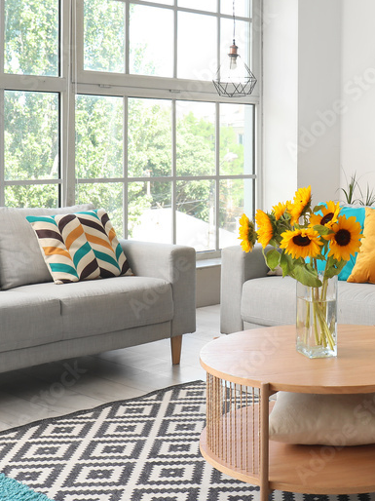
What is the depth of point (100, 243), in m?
3.895
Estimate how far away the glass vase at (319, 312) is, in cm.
237.5
